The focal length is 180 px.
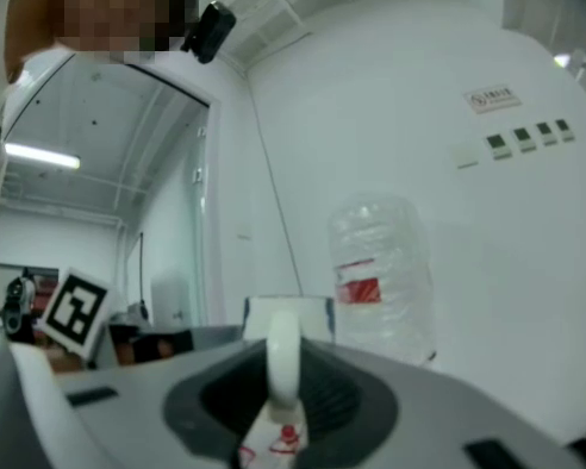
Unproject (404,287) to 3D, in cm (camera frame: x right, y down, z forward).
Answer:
(23.5, 10.6, 33.5)

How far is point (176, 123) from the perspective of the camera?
1954mm

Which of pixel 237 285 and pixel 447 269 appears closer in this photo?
pixel 447 269

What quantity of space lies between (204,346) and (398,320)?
1.204ft

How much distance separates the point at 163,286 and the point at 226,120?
1.73m

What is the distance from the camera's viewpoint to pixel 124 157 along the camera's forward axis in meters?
2.02

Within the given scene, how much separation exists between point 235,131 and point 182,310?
1432 mm

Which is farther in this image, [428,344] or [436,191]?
[436,191]

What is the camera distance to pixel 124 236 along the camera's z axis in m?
2.86

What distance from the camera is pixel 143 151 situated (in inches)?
82.36

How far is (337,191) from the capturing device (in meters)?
0.71

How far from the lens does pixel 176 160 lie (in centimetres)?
202.0

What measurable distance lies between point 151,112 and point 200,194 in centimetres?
207.3

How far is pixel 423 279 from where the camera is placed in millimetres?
349

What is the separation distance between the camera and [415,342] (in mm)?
300

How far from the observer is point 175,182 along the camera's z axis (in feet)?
5.99

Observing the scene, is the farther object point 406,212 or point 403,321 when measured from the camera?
point 406,212

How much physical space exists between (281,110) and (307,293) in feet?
3.43

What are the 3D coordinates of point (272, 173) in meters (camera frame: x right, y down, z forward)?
(-0.107, -0.326, 0.926)

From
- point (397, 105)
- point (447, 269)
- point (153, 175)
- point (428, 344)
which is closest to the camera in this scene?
point (428, 344)

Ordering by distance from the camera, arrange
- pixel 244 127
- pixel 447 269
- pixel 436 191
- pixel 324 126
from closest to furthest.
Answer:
pixel 447 269 < pixel 436 191 < pixel 324 126 < pixel 244 127

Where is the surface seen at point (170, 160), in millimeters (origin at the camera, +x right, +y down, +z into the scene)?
(-1738, -1120, 2200)

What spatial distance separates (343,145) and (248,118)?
0.82 metres
